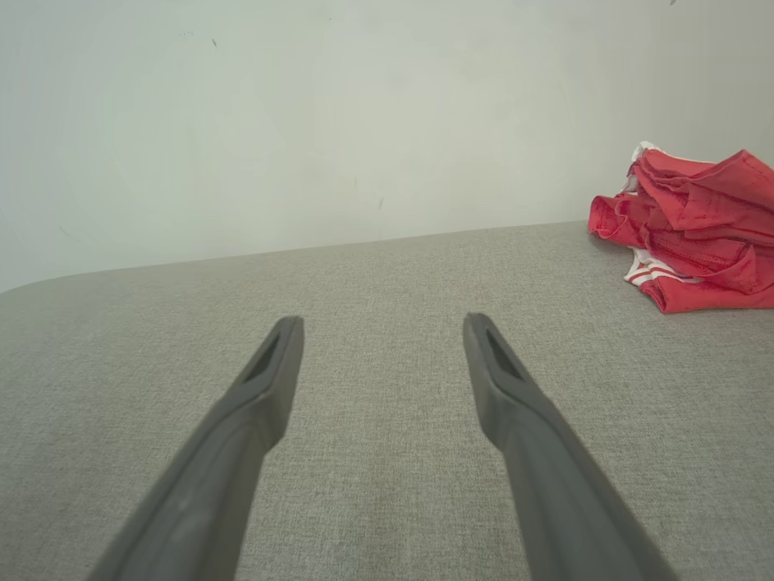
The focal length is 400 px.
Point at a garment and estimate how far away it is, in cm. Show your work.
Position in the image: (758, 237)
Opposite edges: (755, 157), (755, 308)
Span in the image = 308 - 157 = 151 px
True span ~ 9.6 cm
Distance = focal length * true span / span in the image = 400 * 9.6 / 151 = 25.4 cm
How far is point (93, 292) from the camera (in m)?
0.428
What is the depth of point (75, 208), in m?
0.685
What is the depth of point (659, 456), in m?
0.189
